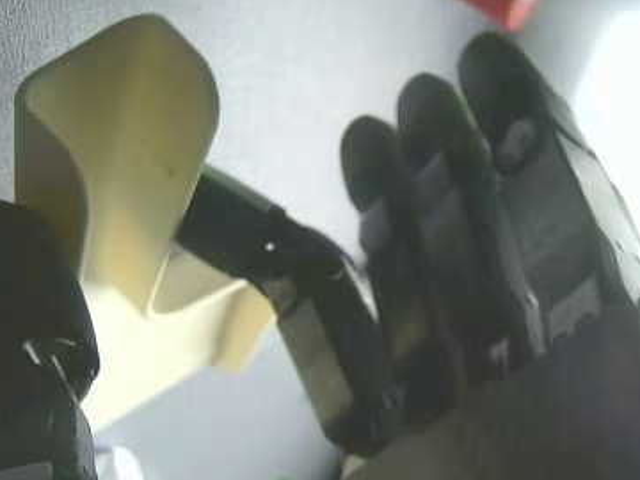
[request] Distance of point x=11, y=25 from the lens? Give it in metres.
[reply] Maybe 0.137 m.
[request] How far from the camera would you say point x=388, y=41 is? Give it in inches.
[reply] Close to 9.7 in.
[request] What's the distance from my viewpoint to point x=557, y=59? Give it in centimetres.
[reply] 31.6 cm, roughly.
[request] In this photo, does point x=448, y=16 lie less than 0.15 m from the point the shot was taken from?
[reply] No
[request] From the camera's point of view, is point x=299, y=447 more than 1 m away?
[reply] No
